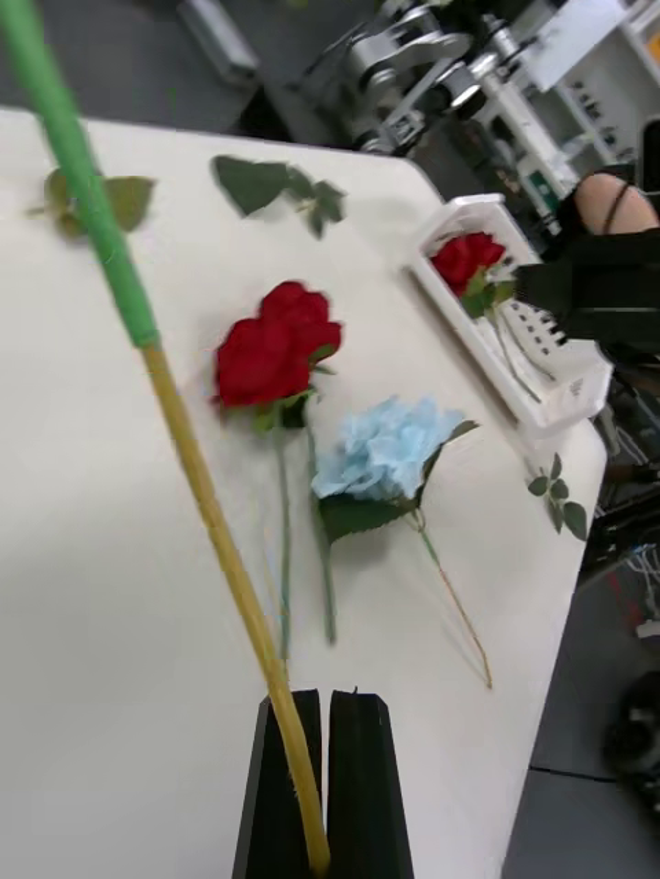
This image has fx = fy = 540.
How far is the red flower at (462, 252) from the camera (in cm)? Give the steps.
Physical size ~ 6.2 cm
Endpoints: (451, 240), (478, 269)
Size in pixels = sqrt((478 - 451)**2 + (269 - 240)**2) = 40 px
Distance from the camera = focal length * physical size / size in pixels = 540 * 6.2 / 40 = 83.7 cm
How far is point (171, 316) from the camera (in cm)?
45.0
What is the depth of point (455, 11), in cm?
198.5
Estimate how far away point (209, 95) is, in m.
2.24
